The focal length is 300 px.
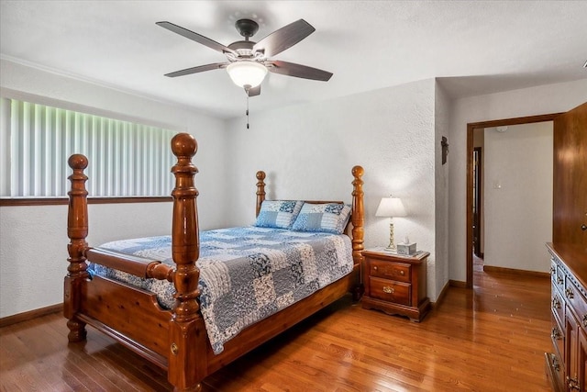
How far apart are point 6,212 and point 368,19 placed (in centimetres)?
334

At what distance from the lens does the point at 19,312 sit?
107 inches

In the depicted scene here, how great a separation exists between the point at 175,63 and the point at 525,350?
11.8 feet

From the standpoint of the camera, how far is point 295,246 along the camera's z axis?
246 centimetres

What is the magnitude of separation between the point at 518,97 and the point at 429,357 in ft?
9.70

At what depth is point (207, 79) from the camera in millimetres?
3064

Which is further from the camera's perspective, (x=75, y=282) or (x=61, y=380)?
(x=75, y=282)

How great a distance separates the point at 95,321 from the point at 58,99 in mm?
2159

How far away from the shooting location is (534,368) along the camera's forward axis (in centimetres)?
197

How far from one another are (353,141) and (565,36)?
192cm

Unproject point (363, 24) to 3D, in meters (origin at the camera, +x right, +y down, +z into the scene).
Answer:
(0.47, -1.16, 2.05)

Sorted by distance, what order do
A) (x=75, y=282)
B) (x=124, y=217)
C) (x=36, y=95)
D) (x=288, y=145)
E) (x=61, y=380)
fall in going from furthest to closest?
1. (x=288, y=145)
2. (x=124, y=217)
3. (x=36, y=95)
4. (x=75, y=282)
5. (x=61, y=380)

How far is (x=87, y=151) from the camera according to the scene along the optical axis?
3.23m

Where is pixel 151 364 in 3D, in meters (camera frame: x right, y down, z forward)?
(-0.95, 1.13, 2.04)

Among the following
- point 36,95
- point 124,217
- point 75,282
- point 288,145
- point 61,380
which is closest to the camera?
point 61,380

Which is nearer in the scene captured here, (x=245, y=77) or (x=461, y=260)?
(x=245, y=77)

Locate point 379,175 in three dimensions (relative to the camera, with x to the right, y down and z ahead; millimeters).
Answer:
(952, -224, 3367)

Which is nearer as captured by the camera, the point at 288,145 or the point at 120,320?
the point at 120,320

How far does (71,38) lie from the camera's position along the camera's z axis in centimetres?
226

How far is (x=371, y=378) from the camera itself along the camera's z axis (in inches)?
73.8

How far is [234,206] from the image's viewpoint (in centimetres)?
471

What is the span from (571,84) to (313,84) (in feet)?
8.69

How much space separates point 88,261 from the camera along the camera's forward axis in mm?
2283
